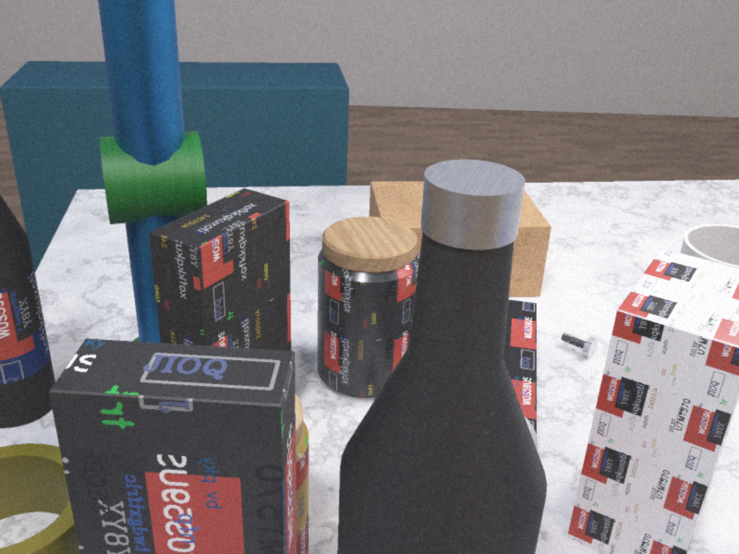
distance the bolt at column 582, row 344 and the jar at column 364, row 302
Estimated: 226 millimeters.
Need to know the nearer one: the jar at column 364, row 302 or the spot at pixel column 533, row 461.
The spot at pixel column 533, row 461 is in front.
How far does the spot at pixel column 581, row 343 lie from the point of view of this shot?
The depth is 690 millimeters.
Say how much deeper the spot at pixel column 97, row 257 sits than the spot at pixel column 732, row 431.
The spot at pixel column 97, row 257 is farther by 218 millimeters.
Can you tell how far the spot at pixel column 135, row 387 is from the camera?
Estimated at 327 millimeters.
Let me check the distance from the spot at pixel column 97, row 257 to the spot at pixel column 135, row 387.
Approximately 538 millimeters.
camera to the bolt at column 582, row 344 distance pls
Approximately 689 millimeters.
